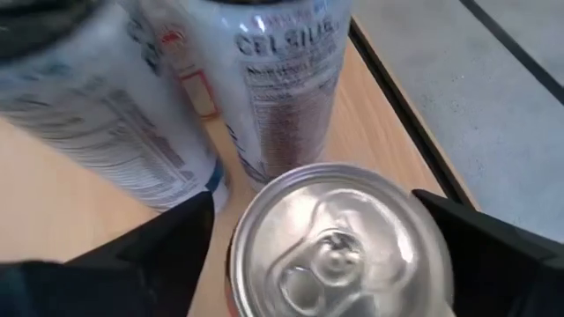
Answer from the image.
Q: Which is nearer to the camera, would you say: the tall silver cans at 282,80 or pixel 542,192?
A: tall silver cans at 282,80
Q: Which is nearer to the camera, would you say: pixel 456,47 or pixel 443,204?
A: pixel 443,204
Q: Which is nearer to the camera, would you say: pixel 368,125 or pixel 493,94?
A: pixel 368,125
Q: Which is nearer to the camera, would you say: pixel 434,91 or pixel 219,96?
A: pixel 219,96
Q: Work out how far the tall silver cans at 282,80 is from pixel 456,47. I need it in cm. Leave out the unit.
A: 161.7
Q: Could you tell me how far apart pixel 493,94 and pixel 443,204 really are? I need it in cm. Leave out the unit.
A: 147.9
